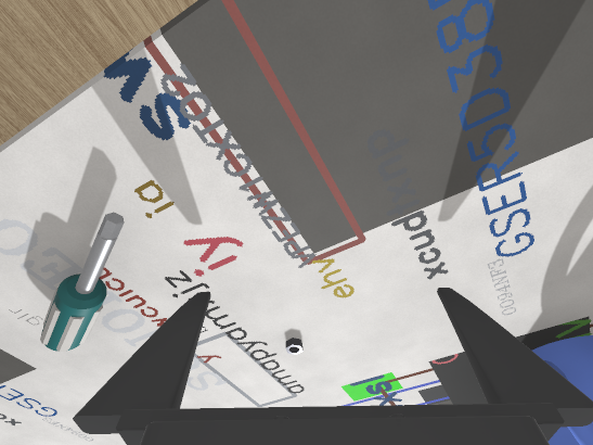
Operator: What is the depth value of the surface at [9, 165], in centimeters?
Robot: about 13.5cm
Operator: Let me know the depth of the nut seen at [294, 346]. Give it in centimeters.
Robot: about 20.7cm
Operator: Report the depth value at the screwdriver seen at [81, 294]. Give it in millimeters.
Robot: about 158mm
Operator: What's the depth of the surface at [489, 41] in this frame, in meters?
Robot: about 0.108m
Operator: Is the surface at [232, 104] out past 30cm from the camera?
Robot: no
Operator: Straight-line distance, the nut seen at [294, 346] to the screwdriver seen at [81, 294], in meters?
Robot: about 0.121m
